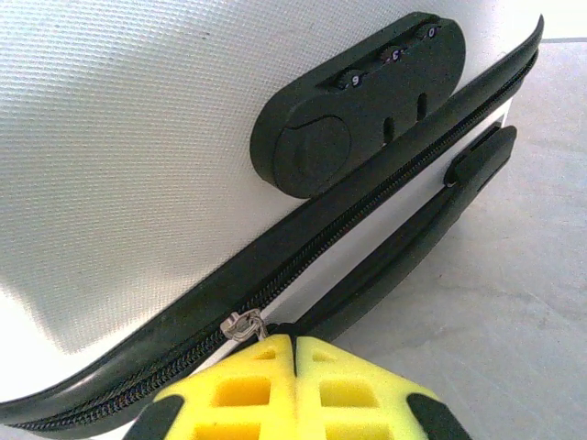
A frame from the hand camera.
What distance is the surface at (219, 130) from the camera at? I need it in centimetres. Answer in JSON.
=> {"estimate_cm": 8.9}
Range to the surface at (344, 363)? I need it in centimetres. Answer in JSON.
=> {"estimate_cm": 7.5}
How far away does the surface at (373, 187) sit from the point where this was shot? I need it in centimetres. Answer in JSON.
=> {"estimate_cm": 13.7}
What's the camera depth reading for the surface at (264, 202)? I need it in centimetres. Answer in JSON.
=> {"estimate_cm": 11.0}
